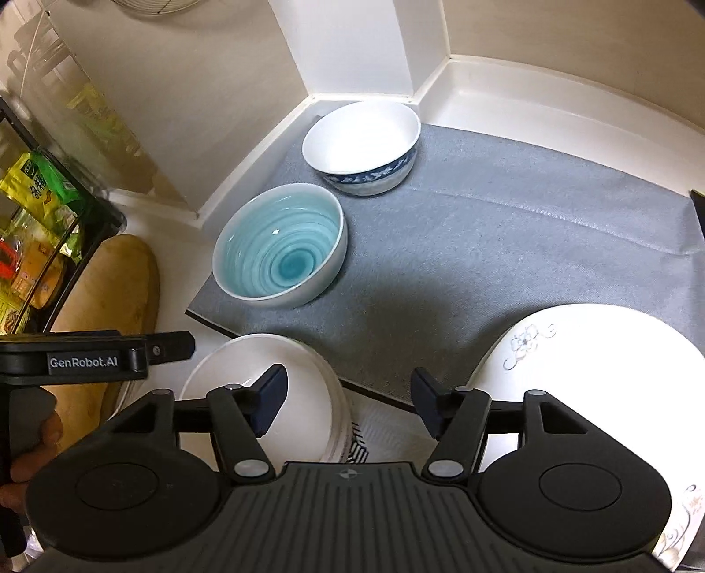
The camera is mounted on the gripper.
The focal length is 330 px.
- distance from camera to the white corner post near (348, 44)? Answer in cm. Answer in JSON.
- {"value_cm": 28.9}
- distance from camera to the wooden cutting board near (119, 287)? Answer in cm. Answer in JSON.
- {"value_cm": 36.5}
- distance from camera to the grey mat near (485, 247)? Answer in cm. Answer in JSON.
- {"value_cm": 26.8}
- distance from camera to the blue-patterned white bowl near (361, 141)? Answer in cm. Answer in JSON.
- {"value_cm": 33.3}
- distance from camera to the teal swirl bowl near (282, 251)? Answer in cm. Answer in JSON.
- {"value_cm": 31.8}
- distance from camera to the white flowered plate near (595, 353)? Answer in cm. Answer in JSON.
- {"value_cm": 17.8}
